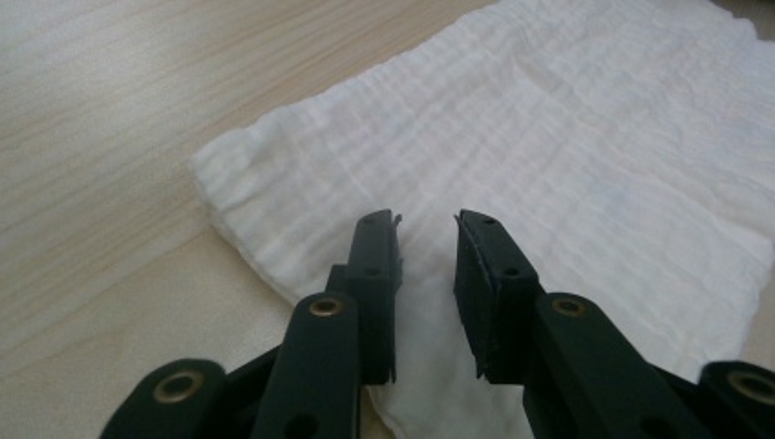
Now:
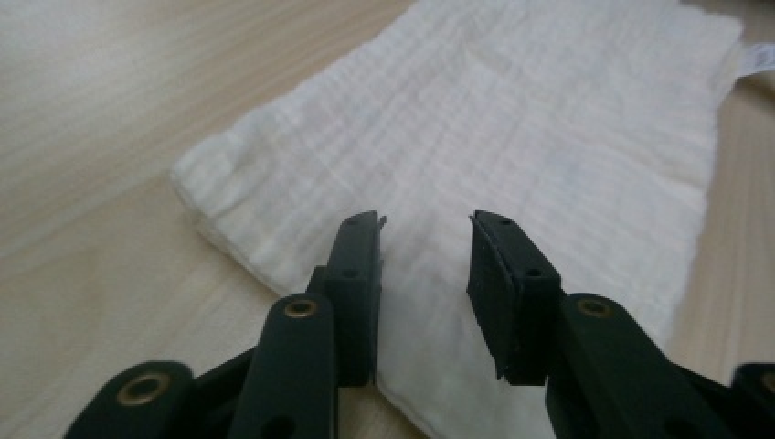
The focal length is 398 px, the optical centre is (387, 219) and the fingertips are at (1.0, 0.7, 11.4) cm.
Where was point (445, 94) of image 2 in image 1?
[486, 106]
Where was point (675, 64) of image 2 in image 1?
[747, 100]
